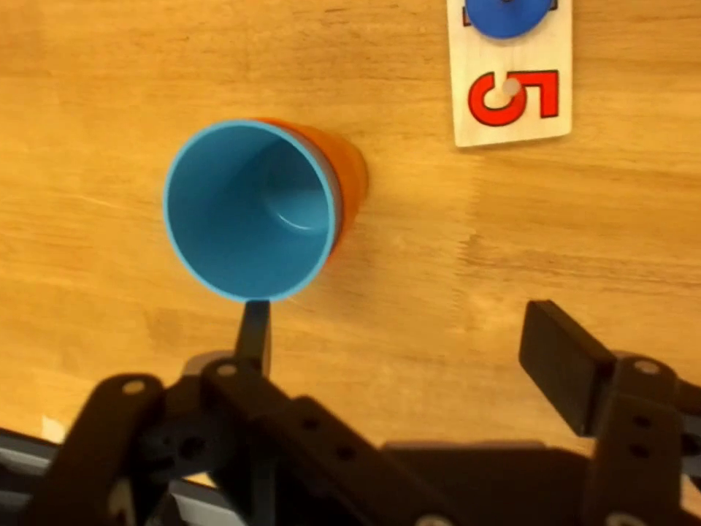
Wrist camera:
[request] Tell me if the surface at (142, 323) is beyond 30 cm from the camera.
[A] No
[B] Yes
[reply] [B]
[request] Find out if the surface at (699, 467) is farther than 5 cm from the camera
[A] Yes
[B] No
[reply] [A]
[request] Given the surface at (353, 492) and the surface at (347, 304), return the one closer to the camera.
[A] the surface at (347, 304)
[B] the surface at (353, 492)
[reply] [B]
